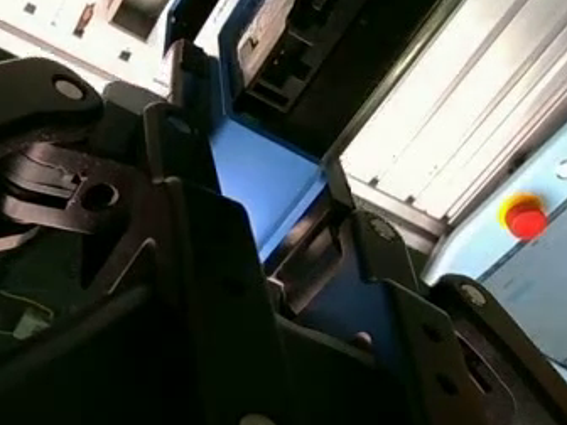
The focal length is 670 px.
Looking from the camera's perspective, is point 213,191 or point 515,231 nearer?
point 213,191

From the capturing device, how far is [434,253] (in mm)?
617

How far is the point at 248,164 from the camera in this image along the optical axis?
0.433ft

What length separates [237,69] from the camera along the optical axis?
0.465ft

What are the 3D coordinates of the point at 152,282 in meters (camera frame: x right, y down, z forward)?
(-0.018, 0.009, 0.089)

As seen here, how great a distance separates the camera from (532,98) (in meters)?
0.565

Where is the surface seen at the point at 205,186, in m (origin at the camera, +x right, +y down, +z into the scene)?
(-0.012, -0.004, 0.105)

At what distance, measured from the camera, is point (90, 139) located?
108 mm

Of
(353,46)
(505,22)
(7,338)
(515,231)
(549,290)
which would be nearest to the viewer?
(353,46)

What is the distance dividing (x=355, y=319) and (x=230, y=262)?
0.101 feet

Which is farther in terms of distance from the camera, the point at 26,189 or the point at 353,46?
the point at 353,46

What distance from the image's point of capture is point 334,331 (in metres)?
0.115

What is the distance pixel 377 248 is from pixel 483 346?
0.024 meters

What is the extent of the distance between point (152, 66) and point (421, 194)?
0.853 feet

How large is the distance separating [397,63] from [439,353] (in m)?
0.057

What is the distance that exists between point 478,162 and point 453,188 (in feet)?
0.100

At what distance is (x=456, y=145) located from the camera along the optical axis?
1.910 feet

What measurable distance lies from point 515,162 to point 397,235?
19.57 inches

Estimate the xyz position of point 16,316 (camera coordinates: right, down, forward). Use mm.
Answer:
(-696, 274, 1685)

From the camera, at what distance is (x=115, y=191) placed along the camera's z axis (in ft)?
0.362

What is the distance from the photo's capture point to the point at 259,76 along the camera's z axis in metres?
0.132

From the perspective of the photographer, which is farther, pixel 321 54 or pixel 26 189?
pixel 321 54

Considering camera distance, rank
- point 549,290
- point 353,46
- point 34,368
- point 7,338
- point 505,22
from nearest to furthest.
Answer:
point 34,368 < point 353,46 < point 505,22 < point 549,290 < point 7,338
